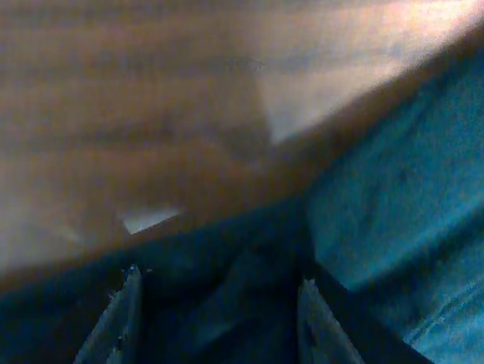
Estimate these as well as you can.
[INFO] fingertips to the garment at pixel x=449, y=220 along approach axis (centimeters): 0.9
[INFO] Up/down to aim the fingers at the garment at pixel x=449, y=220 (camera frame): up
[INFO] left or right from the fingertips to the garment at pixel x=449, y=220: right
